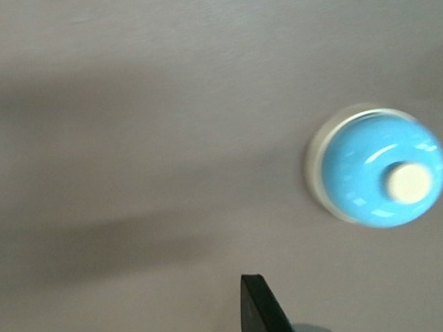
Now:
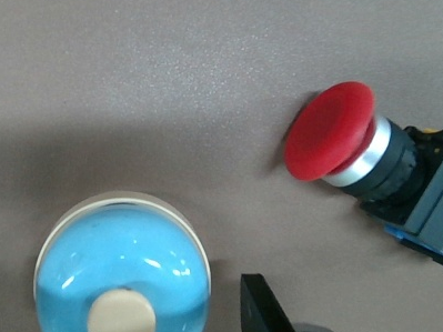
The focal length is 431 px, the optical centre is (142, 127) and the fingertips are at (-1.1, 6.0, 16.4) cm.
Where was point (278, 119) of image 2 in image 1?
out of view
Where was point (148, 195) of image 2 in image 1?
[384, 108]
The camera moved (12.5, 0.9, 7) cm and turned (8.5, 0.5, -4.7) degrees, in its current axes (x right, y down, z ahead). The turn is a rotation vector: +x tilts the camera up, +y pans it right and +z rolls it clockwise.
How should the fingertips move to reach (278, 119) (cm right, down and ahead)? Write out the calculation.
In image 1: out of view, so can't triangulate
Depth ≈ 16.0 cm
Right of the camera = (x - centre x) × depth / focal length = (278 - 142) × 16.0 / 431 = 5.0 cm
Down from the camera = (y - centre y) × depth / focal length = (119 - 127) × 16.0 / 431 = -0.3 cm
Offset = (right, down, depth) - fingertips = (5.0, -0.3, 16.0) - (-1.1, 6.0, 16.4) = (6.1, -6.3, -0.4) cm
Would closing now pinch that exact spot? no
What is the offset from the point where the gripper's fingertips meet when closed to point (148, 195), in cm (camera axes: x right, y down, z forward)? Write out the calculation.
In image 1: (384, 108)
Lens distortion: small
With the camera's turn undone = (384, 108) rotated by (-8.5, -0.5, 4.7) degrees = (379, 192)
Disparity in x = 379 - 148 = 231 px
Pixels from centre = 379 - 142 = 237 px
Depth = (focal length × move right - pixels from centre × move ahead) / disparity = (431 × 12.5 - 237 × 7) / 231 = (5387.5 - 1659) / 231 = 3728.5 / 231 = 16.1 cm
Right of the camera = (x - centre x) × depth / focal length = (148 - 142) × 16.1 / 431 = 0.2 cm
Down from the camera = (y - centre y) × depth / focal length = (195 - 127) × 16.1 / 431 = 2.5 cm
Offset = (right, down, depth) - fingertips = (0.2, 2.5, 16.1) - (-1.1, 6.0, 16.4) = (1.3, -3.5, -0.3) cm
Would closing now pinch that exact spot? no
